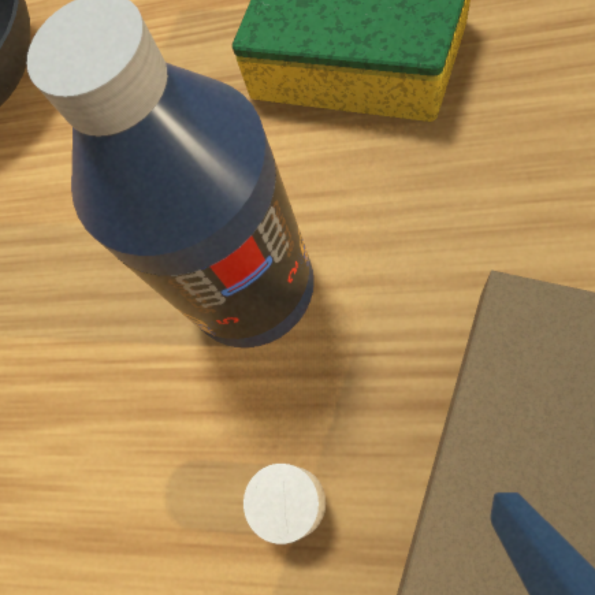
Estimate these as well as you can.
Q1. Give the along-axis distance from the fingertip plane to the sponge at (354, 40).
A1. 0.187m

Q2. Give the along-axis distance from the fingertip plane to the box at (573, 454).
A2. 0.072m

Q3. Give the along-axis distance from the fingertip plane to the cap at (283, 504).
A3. 0.082m

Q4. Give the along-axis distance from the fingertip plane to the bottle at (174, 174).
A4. 0.061m

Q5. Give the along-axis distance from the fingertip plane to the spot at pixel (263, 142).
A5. 0.081m

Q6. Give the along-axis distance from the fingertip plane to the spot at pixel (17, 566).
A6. 0.104m

